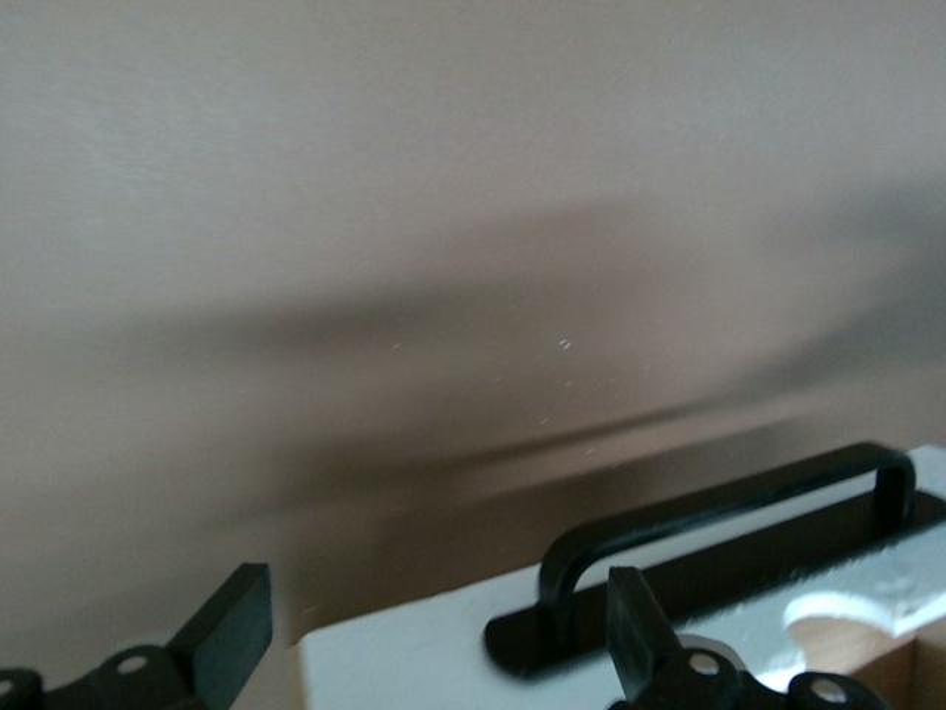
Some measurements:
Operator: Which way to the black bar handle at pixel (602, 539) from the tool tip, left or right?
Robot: Right.
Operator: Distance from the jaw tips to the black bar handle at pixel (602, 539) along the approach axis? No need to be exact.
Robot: 0.04 meters.
